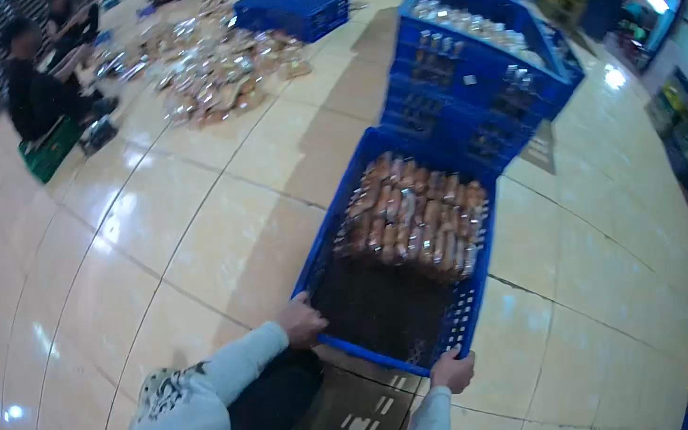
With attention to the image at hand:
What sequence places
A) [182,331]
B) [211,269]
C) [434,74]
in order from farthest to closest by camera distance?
[211,269]
[182,331]
[434,74]

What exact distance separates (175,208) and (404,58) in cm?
82.2

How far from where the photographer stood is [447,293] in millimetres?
734

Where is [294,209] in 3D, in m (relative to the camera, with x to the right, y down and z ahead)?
(-0.148, -0.018, 0.870)

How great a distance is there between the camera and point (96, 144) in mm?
994

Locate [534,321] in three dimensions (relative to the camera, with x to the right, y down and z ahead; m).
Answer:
(0.608, 0.317, 0.719)

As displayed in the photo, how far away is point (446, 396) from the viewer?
0.425 m

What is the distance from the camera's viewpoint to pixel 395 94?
67.2cm

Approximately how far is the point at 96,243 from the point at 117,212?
0.155 meters

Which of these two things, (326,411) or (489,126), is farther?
(489,126)

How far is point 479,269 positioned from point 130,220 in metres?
1.128

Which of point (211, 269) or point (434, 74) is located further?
point (211, 269)

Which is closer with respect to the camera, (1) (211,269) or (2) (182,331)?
(2) (182,331)

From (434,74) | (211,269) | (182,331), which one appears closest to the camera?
(434,74)

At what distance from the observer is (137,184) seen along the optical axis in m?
0.907

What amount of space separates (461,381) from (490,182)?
1.799 feet

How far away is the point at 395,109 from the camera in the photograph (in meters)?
0.703

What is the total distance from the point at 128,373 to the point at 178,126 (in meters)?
0.941

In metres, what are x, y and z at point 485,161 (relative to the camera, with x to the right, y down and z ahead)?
(0.400, -0.159, 0.743)

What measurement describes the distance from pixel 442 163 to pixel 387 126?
0.186 meters

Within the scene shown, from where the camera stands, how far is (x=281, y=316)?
0.503 meters

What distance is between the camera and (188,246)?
79.6 centimetres

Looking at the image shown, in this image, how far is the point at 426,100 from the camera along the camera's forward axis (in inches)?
26.16
